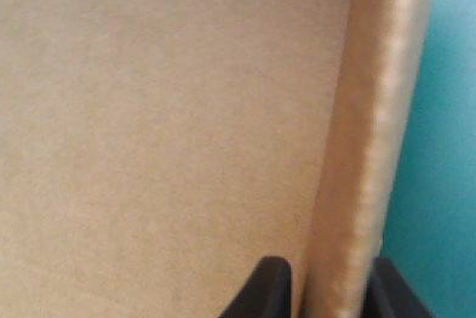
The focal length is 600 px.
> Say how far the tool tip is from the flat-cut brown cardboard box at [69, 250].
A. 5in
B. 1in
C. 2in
A
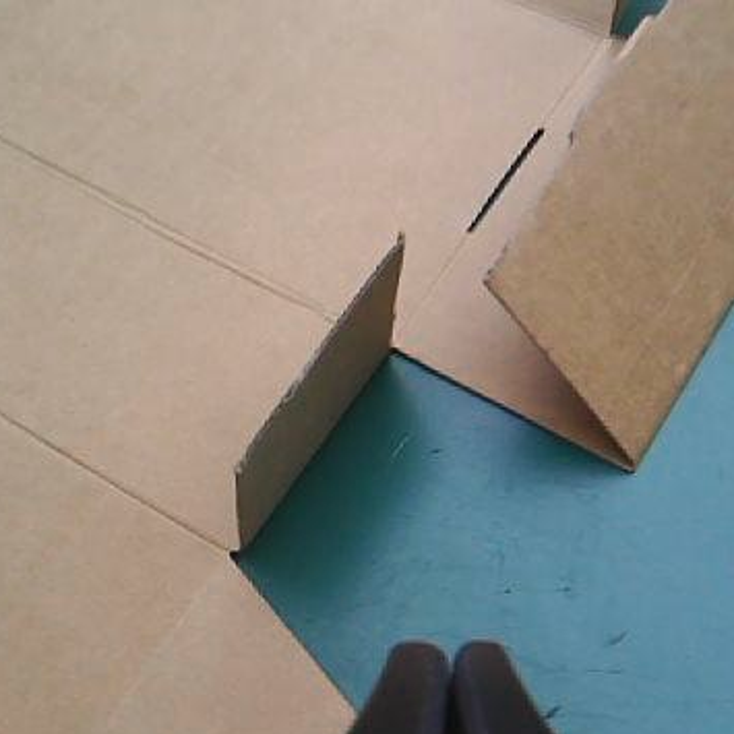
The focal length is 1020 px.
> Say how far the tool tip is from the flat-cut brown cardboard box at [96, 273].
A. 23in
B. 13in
B
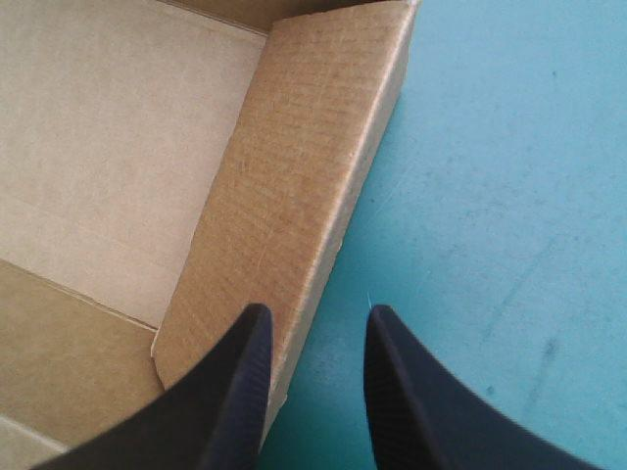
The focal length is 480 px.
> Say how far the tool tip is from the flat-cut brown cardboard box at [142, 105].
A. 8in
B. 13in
A
